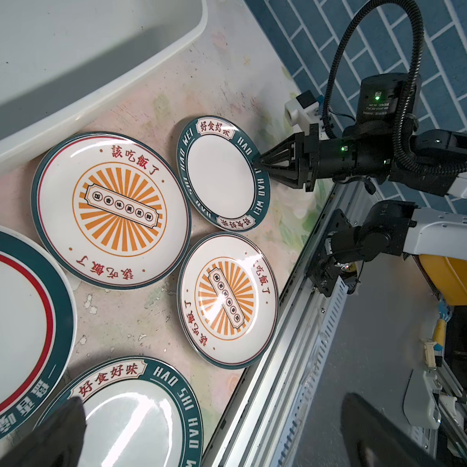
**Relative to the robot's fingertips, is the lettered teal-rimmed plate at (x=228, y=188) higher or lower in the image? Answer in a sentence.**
The lettered teal-rimmed plate at (x=228, y=188) is higher in the image.

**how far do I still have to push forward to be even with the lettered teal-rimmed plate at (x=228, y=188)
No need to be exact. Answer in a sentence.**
Looking down the gripper's axis, the fingertips are behind the lettered teal-rimmed plate at (x=228, y=188) by 36 cm.

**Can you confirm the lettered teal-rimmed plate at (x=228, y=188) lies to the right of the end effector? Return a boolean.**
true

